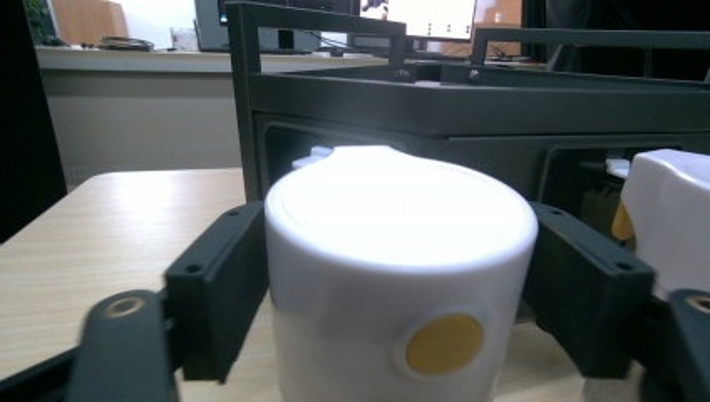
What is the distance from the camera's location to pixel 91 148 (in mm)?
1391

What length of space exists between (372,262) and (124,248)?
1.127ft

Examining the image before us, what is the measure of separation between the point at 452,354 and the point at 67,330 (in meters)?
0.269

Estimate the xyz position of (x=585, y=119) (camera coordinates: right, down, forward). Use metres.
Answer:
(0.127, -0.045, 0.199)

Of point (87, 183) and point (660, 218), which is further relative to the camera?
point (87, 183)

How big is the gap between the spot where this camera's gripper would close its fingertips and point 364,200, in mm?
35

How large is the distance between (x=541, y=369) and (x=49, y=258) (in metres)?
0.394

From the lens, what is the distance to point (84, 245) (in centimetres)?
33.4

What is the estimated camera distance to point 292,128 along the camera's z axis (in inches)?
9.30

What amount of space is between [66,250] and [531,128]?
38.7 cm

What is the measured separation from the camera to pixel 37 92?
1032mm

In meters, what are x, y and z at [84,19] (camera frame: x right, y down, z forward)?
(-2.221, -1.501, 2.967)

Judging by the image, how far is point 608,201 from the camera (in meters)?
0.212

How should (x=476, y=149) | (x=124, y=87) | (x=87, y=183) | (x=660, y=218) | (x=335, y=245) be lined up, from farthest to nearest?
(x=124, y=87)
(x=87, y=183)
(x=476, y=149)
(x=660, y=218)
(x=335, y=245)

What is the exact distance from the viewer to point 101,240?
34.3cm

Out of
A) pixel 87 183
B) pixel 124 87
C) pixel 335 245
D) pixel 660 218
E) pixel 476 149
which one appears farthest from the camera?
pixel 124 87

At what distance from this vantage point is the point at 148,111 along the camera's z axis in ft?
4.573

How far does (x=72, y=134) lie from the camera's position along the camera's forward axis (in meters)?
1.352

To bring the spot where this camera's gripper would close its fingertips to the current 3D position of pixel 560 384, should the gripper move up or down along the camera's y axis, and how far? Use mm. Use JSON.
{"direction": "down", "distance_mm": 102}

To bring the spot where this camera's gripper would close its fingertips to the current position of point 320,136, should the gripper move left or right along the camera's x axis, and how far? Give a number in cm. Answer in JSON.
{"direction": "left", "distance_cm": 3.1}

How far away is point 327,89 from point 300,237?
0.534 feet

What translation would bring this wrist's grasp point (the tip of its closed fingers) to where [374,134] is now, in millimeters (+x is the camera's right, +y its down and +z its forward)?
(1, -45, 90)

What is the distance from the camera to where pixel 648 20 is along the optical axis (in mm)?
1243

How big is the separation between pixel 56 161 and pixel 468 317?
1.366 metres

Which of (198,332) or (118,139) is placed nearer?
(198,332)

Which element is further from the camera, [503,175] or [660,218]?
[503,175]

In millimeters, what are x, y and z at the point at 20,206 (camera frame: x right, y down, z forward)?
(-1012, 15, 1095)
